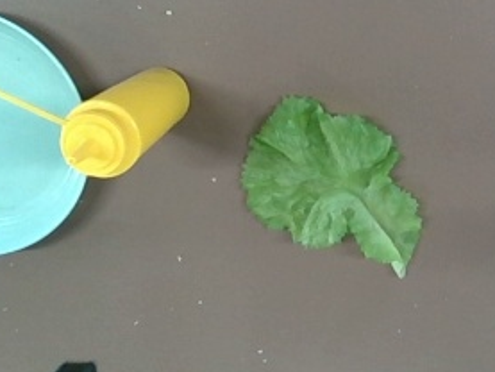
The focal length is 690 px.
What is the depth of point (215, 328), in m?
0.591
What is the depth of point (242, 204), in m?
0.565
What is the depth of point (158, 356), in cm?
59.8
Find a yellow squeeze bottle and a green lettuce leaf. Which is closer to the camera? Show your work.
Yellow squeeze bottle: at (108, 129), depth ≈ 39.7 cm
Green lettuce leaf: at (318, 183), depth ≈ 55.0 cm
Depths: 39.7 < 55.0
Answer: yellow squeeze bottle
